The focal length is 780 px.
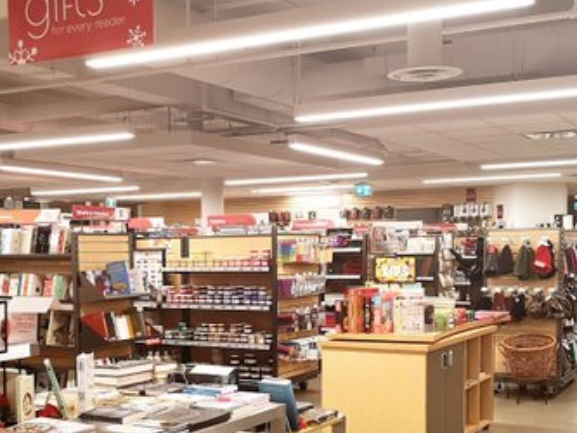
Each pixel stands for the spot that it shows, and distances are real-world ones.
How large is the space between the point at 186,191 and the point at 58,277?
40.0 ft

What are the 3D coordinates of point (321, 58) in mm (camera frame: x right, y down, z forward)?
(496, -2445, 12197)

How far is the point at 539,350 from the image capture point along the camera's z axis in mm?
8449

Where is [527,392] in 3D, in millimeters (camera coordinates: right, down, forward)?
(2705, 2002, 8995)

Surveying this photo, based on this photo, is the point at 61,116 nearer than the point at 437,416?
No

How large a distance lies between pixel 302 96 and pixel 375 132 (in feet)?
5.98

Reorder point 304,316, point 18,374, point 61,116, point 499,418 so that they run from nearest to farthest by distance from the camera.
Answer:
point 18,374
point 499,418
point 304,316
point 61,116

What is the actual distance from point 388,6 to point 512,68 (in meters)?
5.67

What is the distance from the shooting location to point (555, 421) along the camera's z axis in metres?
7.56

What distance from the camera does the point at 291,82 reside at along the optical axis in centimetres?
1192

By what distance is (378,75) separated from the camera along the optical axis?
11.7 meters

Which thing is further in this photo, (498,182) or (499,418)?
(498,182)

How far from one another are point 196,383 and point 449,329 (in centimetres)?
279

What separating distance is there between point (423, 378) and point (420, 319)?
21.8 inches

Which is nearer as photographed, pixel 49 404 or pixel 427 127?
pixel 49 404

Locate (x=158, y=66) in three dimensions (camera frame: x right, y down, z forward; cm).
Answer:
(-146, -167, 867)

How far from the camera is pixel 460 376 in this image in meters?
6.37

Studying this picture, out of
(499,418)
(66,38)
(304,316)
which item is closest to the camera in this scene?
(66,38)

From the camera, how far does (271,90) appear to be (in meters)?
11.4

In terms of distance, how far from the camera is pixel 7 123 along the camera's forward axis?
43.7ft

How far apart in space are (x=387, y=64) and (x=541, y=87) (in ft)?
12.6

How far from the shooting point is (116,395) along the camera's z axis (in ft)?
12.3

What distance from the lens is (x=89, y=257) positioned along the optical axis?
7.23 meters
